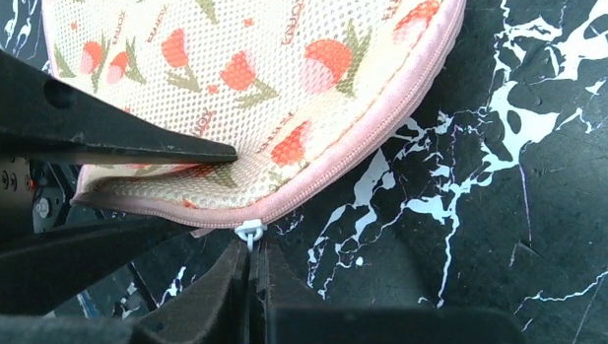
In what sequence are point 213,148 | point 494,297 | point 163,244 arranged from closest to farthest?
point 213,148
point 494,297
point 163,244

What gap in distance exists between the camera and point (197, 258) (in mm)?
282

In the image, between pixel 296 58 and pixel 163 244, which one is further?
pixel 163 244

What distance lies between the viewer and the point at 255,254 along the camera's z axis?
0.13 metres

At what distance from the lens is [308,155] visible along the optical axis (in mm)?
134

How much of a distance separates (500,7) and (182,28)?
0.14 m

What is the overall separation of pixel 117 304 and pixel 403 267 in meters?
0.25

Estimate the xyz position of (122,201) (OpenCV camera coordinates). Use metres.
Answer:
(-0.066, 0.011, 0.150)

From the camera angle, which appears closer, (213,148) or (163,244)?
(213,148)

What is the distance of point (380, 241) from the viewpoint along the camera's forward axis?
0.691ft

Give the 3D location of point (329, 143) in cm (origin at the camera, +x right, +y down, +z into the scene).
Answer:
(0.8, -0.9, 13.3)

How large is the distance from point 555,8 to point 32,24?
0.48 metres

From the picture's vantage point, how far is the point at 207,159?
154 mm

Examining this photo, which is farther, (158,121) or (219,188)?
(158,121)

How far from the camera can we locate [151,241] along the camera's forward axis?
135mm

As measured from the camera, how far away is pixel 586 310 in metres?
0.16

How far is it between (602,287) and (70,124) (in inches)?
7.43

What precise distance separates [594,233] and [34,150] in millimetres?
190

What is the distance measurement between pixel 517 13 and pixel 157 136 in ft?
0.50

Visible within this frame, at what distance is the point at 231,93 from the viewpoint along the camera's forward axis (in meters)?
0.18

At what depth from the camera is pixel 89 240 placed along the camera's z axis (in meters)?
0.12

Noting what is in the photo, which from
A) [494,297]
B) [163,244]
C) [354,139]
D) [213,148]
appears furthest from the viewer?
[163,244]

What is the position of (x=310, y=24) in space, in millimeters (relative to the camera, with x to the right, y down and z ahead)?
(2, -58, 172)
